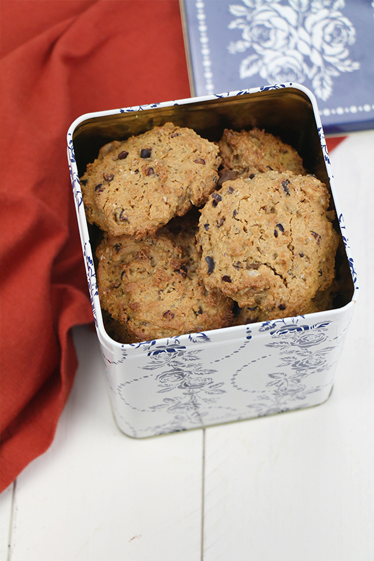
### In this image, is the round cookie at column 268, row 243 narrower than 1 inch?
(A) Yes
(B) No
B

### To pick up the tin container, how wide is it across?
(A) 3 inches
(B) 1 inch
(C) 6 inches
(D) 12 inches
C

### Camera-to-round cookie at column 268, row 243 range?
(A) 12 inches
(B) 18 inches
B

